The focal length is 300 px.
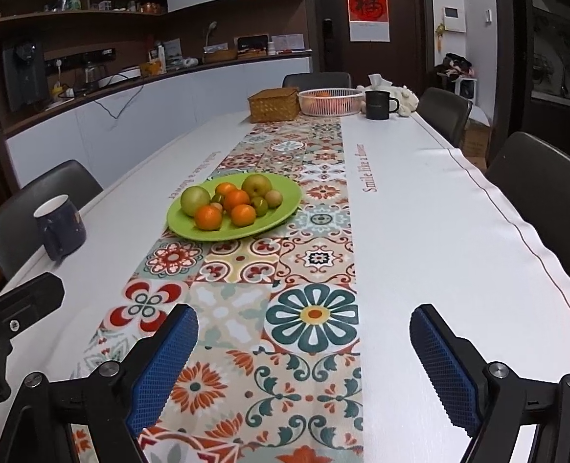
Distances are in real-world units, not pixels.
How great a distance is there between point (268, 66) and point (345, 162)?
5.347ft

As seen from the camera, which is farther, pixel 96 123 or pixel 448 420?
pixel 96 123

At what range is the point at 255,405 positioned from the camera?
0.215 meters

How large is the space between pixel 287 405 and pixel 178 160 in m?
0.710

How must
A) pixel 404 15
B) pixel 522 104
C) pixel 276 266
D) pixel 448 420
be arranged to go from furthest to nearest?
pixel 404 15 → pixel 522 104 → pixel 276 266 → pixel 448 420

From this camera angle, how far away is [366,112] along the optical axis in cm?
96.4

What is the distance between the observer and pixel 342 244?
1.263 feet

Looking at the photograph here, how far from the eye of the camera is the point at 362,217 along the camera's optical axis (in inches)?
17.09

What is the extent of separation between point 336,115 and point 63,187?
0.904 metres

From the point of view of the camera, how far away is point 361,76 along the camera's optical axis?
221.3 centimetres

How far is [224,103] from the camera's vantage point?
2.055 metres

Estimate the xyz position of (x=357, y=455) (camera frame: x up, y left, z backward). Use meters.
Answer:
(-0.162, -0.049, -0.168)

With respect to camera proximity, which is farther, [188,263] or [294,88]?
[294,88]

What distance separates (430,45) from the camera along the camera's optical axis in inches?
71.36

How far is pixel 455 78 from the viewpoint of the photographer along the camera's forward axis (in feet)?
5.517

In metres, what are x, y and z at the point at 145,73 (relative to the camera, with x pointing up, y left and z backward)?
(1.005, 0.923, -1.606)

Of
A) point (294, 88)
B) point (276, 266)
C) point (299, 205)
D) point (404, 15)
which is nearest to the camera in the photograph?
point (276, 266)

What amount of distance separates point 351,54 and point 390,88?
1.445 metres

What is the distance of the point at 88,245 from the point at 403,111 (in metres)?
1.022

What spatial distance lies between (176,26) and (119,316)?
99.85 inches

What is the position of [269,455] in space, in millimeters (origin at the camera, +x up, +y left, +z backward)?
(-164, 14, -176)

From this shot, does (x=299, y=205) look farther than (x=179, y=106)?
No

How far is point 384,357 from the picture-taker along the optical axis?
23.9 centimetres
